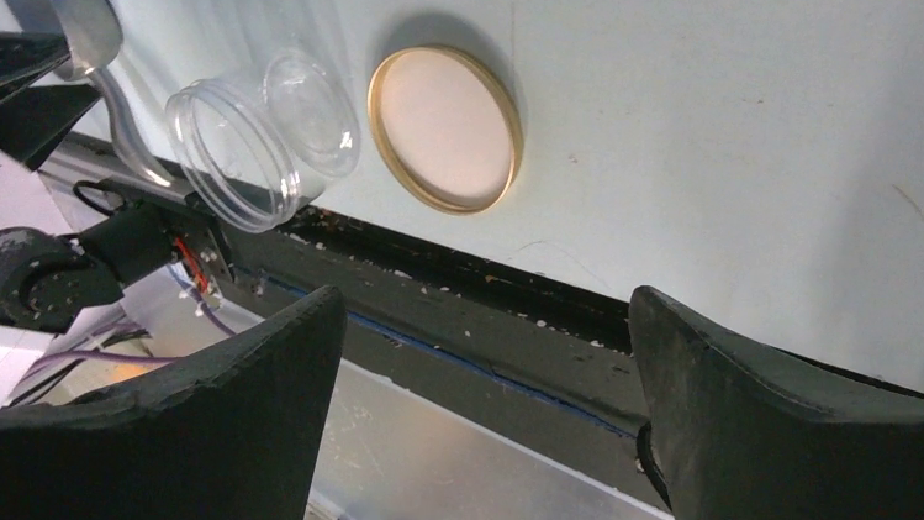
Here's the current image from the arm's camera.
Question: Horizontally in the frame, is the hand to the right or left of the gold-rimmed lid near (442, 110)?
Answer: right

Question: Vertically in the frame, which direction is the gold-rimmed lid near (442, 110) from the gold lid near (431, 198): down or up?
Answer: up

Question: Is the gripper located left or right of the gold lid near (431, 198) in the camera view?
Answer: right

